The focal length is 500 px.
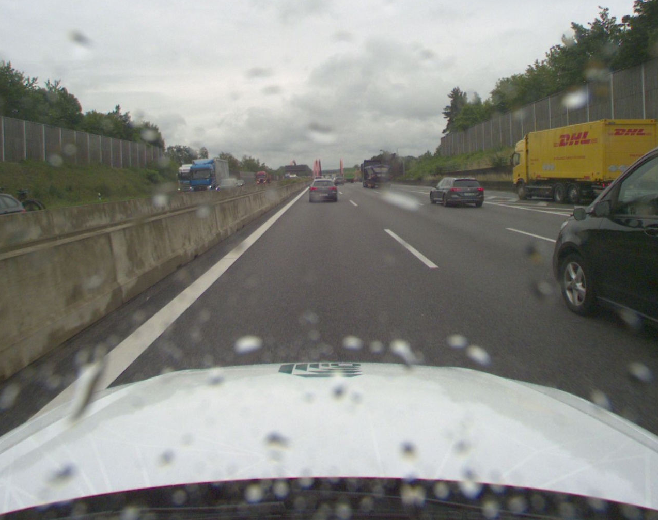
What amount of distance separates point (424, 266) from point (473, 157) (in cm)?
6860

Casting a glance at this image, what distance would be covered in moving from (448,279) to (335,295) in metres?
1.81

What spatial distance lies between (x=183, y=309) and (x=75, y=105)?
73402 mm

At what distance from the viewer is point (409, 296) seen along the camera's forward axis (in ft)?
21.0

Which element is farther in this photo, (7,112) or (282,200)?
(7,112)

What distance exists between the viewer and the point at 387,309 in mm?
5839

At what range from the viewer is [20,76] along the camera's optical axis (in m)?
55.3

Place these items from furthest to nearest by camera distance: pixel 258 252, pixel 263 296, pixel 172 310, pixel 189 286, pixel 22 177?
pixel 22 177
pixel 258 252
pixel 189 286
pixel 263 296
pixel 172 310

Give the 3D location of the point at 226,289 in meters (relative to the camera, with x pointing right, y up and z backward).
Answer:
(-1.38, -0.37, -6.79)

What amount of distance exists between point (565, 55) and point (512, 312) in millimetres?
50737

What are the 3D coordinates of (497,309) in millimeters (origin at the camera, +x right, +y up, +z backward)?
(1856, -508, -5789)

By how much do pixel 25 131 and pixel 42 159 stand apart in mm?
4543

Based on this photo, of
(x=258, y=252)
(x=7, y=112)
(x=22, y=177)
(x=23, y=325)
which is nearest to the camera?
(x=23, y=325)

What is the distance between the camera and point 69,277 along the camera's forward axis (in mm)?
5014

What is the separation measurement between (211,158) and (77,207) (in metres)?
43.8

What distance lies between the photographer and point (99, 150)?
244 feet

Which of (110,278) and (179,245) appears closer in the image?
(110,278)

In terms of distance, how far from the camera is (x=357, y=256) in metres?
9.53

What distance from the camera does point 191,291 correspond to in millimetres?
6745

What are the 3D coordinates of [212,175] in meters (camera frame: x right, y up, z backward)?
(-12.90, 9.19, -53.72)

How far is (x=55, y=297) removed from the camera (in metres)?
4.76

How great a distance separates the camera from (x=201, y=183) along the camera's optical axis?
53579 millimetres

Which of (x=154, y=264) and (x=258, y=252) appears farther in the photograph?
(x=258, y=252)
